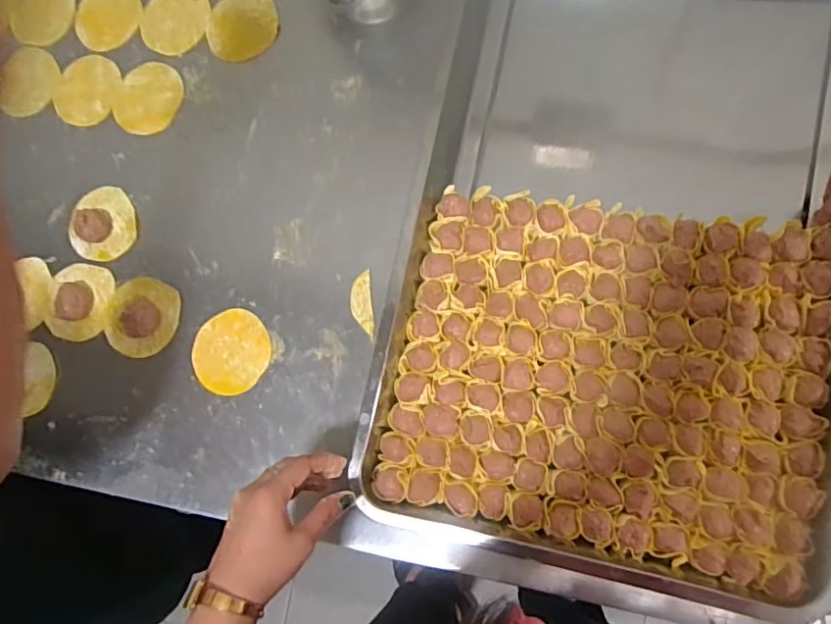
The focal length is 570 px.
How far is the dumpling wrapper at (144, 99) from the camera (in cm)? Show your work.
Endpoints: (148, 61), (148, 136)
Real span ≈ 8.3 cm
Span in pixels = 136 − 61 = 75 px
Distance = focal length × real span / span in pixels = 570 × 8.3 / 75 = 63.1 cm
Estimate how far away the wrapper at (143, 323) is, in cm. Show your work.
Endpoints: (142, 276), (142, 359)
Real span ≈ 8.5 cm
Span in pixels = 359 − 276 = 83 px
Distance = focal length × real span / span in pixels = 570 × 8.5 / 83 = 58.4 cm
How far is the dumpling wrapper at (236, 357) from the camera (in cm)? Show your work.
Endpoints: (233, 307), (232, 397)
Real span ≈ 9.0 cm
Span in pixels = √((233 − 232)² + (397 − 307)²) = 90 px
Distance = focal length × real span / span in pixels = 570 × 9.0 / 90 = 57.0 cm
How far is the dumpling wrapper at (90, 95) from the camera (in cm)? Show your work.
Endpoints: (86, 55), (86, 127)
Real span ≈ 8.2 cm
Span in pixels = 127 − 55 = 72 px
Distance = focal length × real span / span in pixels = 570 × 8.2 / 72 = 64.9 cm
